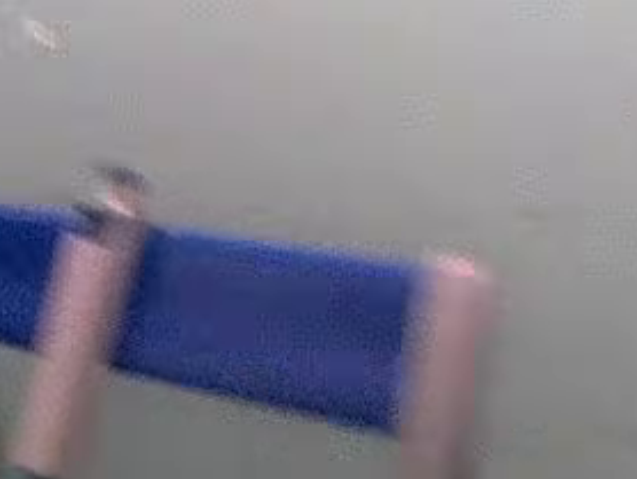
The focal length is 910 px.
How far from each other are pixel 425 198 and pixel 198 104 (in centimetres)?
13.9

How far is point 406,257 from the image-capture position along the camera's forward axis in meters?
0.478

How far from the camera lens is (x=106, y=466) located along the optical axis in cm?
55.1

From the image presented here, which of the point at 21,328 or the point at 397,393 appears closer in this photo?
the point at 397,393

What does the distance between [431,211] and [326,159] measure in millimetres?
63

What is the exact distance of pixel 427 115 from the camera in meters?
0.468

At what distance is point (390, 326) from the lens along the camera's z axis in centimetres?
36.1

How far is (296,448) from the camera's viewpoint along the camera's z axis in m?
0.511

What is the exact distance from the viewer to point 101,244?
1.236ft

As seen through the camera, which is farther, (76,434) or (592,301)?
(592,301)

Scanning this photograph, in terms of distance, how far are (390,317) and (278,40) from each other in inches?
7.66

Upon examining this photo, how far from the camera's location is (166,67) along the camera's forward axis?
51.2 centimetres

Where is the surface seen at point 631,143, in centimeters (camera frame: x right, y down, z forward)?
(14.4, -4.5, 43.9)

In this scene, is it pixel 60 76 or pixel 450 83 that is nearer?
pixel 450 83

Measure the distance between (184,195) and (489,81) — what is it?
18.0cm

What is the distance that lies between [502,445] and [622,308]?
91 millimetres

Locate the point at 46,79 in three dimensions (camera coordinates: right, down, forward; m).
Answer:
(-0.167, -0.099, 0.539)

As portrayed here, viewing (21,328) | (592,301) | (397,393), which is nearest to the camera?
(397,393)

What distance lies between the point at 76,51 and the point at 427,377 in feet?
1.007

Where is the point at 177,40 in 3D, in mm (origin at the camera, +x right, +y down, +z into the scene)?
(-81, -114, 508)

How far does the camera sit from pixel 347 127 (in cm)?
48.2

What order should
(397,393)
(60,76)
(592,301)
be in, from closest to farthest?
(397,393), (592,301), (60,76)

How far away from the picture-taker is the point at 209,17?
0.499 metres
